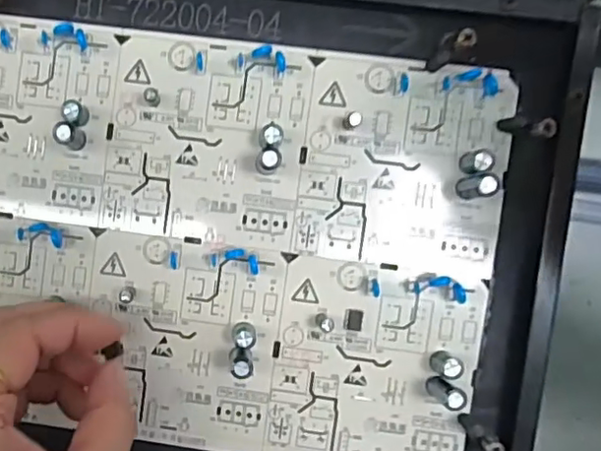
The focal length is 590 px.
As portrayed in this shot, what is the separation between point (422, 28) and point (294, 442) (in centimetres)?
19.8

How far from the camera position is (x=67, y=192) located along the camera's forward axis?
0.864 ft

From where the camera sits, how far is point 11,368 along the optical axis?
18.5cm

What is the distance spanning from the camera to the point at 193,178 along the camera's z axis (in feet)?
0.888

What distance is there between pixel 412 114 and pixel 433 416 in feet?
0.453

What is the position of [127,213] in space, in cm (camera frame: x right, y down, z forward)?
(-8.2, -0.6, 26.6)

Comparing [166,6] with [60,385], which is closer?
[60,385]

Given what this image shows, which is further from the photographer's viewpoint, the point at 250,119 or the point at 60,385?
the point at 250,119

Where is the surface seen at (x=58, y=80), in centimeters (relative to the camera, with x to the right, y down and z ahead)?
(-11.4, -6.8, 26.3)

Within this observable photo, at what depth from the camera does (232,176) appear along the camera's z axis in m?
0.273

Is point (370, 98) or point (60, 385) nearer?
point (60, 385)

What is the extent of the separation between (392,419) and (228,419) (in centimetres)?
7.6

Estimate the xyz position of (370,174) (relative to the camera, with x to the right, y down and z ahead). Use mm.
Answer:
(29, -23, 281)

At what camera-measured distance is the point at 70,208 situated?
0.263 m

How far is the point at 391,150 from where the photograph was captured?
0.925ft

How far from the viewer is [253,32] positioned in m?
0.274

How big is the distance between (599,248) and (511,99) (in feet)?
0.533

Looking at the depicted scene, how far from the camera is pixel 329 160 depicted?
27.9 centimetres

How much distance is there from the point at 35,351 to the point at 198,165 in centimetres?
11.5

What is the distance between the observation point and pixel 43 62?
10.29 inches
